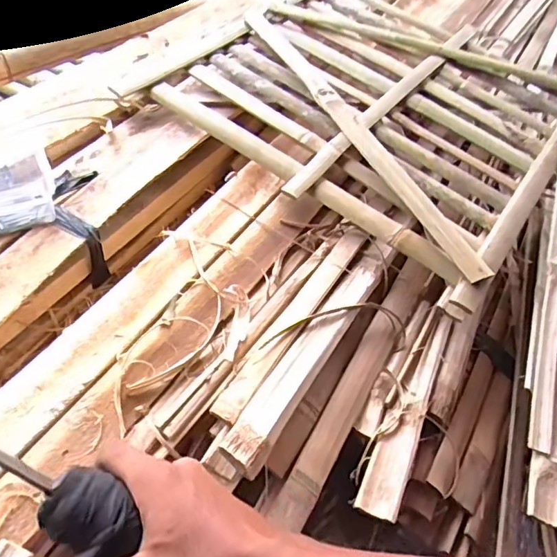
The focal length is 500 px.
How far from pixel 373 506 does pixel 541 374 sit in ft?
0.724

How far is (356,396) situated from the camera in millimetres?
488

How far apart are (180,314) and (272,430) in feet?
0.471

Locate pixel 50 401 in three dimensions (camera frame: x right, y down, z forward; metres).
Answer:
(-0.187, 0.101, 0.419)

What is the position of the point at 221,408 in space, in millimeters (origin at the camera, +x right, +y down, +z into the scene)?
(-49, 111, 435)

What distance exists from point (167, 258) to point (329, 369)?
196 millimetres

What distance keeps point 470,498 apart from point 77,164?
54.2cm

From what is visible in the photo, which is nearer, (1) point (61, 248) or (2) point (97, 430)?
(2) point (97, 430)

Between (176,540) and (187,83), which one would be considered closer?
(176,540)

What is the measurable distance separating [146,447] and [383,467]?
8.11 inches

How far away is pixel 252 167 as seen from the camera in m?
0.600

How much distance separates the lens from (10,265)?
1.559 ft

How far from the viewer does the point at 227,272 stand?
523 millimetres

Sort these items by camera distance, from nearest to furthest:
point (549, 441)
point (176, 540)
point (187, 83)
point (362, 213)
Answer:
point (176, 540), point (549, 441), point (362, 213), point (187, 83)

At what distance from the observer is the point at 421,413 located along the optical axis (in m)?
0.480

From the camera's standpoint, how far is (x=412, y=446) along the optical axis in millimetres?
459

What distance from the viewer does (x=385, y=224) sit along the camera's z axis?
0.546m

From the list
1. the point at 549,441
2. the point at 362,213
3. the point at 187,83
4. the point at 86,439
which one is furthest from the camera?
the point at 187,83

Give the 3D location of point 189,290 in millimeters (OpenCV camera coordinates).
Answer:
(-88, 12, 500)

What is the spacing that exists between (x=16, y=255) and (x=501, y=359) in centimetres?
52.6

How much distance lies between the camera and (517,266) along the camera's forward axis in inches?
24.22

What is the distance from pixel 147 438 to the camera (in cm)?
41.9

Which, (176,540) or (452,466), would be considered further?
(452,466)
